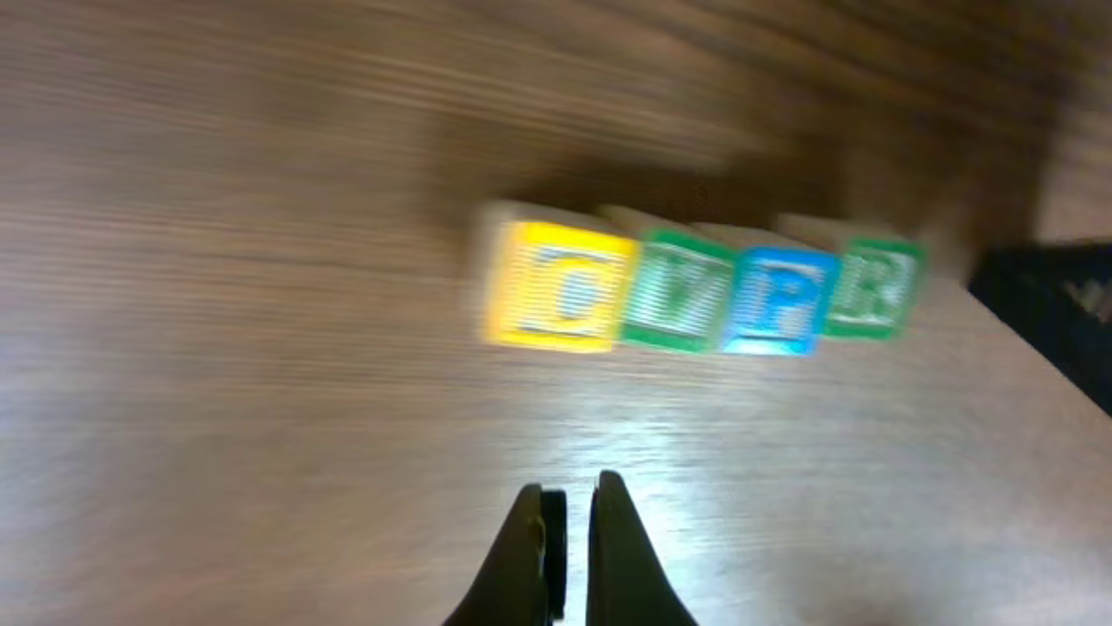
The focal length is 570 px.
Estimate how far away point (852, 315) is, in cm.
15.4
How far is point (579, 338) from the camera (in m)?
0.132
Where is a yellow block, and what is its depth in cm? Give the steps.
Pixel: (562, 280)
Edge pixels: (496, 277), (624, 301)
Apparent size = √((624 - 496)² + (301 - 277)²) = 130 px
True size ≈ 3.0 cm
Depth = focal length · true size / apparent size = 570 · 3.0 / 130 = 13.2 cm
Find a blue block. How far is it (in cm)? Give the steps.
Pixel: (786, 279)
Edge pixels: (773, 353), (792, 249)
Apparent size = √((792 - 773)² + (353 - 249)²) = 106 px
True size ≈ 2.8 cm
Depth = focal length · true size / apparent size = 570 · 2.8 / 106 = 15.1 cm
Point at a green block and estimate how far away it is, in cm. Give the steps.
Pixel: (678, 305)
Edge pixels: (667, 351), (692, 237)
Apparent size = √((692 - 667)² + (351 - 237)²) = 117 px
True size ≈ 2.9 cm
Depth = focal length · true size / apparent size = 570 · 2.9 / 117 = 14.1 cm
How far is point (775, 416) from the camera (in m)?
0.201
